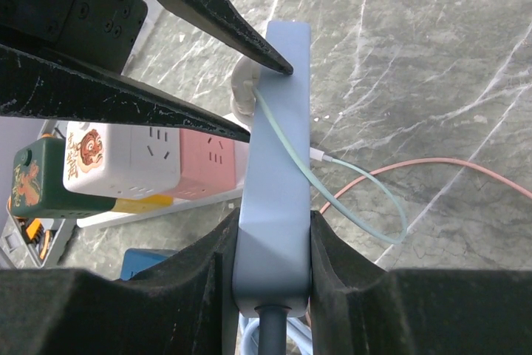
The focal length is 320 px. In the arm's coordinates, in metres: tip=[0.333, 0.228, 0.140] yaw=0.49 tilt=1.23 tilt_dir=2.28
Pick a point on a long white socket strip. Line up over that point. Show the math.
Long white socket strip: at (271, 262)
Where the gripper would land: (277, 216)
Offset right in the picture ≈ 0.017 m
Offset up in the picture ≈ -0.021 m
Picture right, in the arm's axes = (cos(yaw), sin(yaw)) = (cos(0.49), sin(0.49)) = (0.882, 0.471)
Picture up, in the arm's axes = (-sin(yaw), cos(yaw)) = (-0.471, 0.882)
Move = offset right × picture right + offset up × picture up = 0.017 × (0.882, 0.471) + (-0.021) × (-0.471, 0.882) = (0.025, -0.011) m
Target = tip + move = (0.333, 0.228) + (0.025, -0.011) = (0.358, 0.217) m
Length of the move = √(0.025² + (-0.011)²) = 0.027 m
Lined up before moving (within 0.02 m)? 0.027 ≥ 0.02, so no
